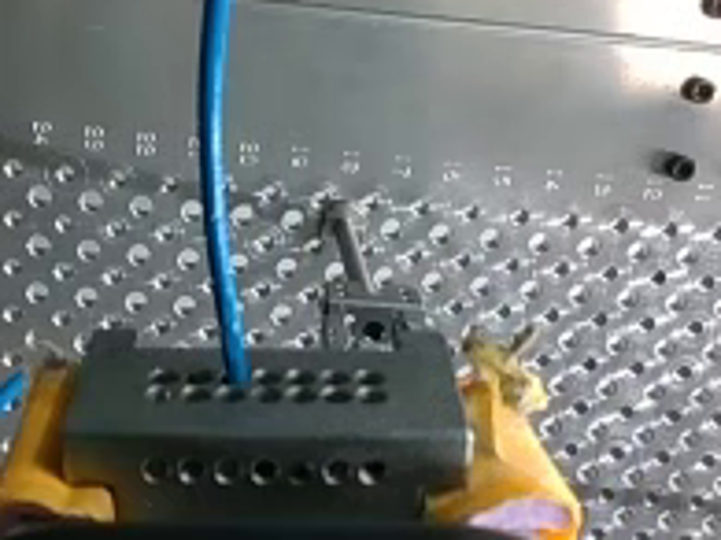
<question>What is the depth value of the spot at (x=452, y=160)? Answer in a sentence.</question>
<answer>The range from the camera to the spot at (x=452, y=160) is 44.8 centimeters.</answer>
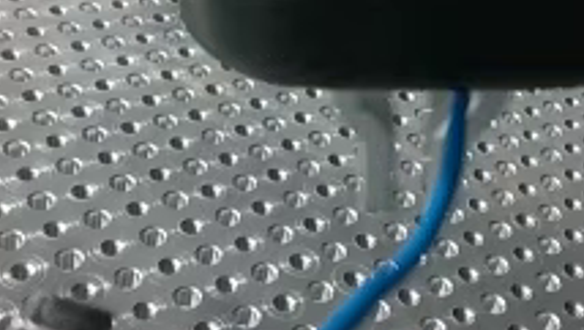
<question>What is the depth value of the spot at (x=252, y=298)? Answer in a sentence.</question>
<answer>The range from the camera to the spot at (x=252, y=298) is 27.7 centimeters.</answer>
